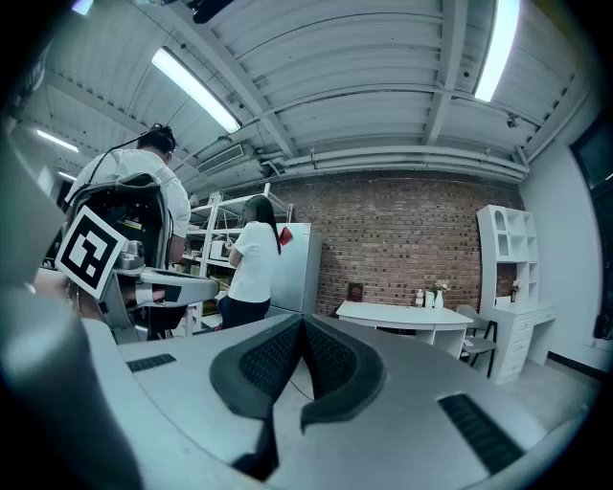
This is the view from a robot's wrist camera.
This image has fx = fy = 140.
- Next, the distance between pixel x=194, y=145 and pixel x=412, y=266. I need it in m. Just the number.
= 3.77
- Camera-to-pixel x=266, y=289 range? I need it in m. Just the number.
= 0.94
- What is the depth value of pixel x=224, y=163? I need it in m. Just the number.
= 1.97
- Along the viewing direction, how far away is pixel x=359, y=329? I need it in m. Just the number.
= 0.08
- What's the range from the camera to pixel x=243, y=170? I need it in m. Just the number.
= 2.16
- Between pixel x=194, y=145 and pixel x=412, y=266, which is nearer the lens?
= pixel x=412, y=266
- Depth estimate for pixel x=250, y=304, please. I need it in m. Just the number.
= 0.86
